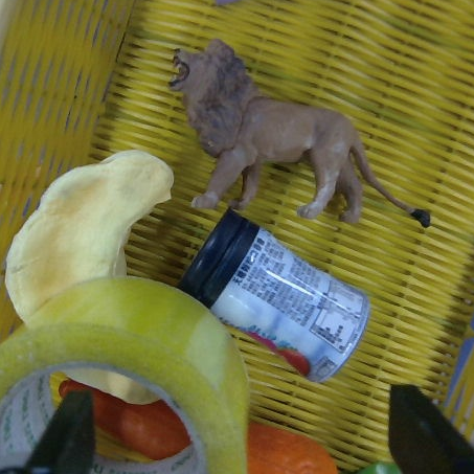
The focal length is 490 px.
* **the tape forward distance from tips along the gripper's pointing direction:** 11 millimeters
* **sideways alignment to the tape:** 34 millimeters to the left
